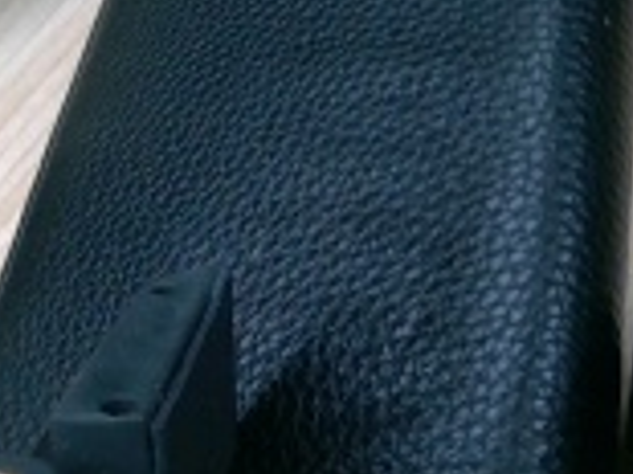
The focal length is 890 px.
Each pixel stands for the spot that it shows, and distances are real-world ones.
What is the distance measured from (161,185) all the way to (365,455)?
56 millimetres

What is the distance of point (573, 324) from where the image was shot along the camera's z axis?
0.092 meters

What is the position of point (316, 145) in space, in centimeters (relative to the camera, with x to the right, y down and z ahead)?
(0.0, -1.2, 11.9)

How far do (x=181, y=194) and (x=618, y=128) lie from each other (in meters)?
0.059

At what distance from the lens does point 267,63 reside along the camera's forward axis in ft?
0.443

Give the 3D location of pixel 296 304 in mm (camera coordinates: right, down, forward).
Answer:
(-2, 8, 105)

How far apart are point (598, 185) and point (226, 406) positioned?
0.158 feet

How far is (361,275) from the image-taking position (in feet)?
0.338

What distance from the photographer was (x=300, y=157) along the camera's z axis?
0.119 m

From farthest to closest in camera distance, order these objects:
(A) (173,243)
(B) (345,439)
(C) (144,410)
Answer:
(A) (173,243)
(B) (345,439)
(C) (144,410)

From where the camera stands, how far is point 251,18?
144 mm

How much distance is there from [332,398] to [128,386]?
29mm

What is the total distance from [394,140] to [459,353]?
32mm

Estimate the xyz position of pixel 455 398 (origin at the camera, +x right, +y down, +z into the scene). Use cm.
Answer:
(1.4, 1.7, 9.1)

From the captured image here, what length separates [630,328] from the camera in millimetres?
101

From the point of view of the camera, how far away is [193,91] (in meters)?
0.139

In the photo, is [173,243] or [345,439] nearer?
[345,439]

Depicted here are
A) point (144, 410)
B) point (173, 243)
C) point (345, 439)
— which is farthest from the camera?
point (173, 243)

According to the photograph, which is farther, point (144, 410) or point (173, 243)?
point (173, 243)

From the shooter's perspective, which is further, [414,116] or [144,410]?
[414,116]

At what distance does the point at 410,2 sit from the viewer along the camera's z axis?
0.128 meters

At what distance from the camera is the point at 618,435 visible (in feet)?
0.306
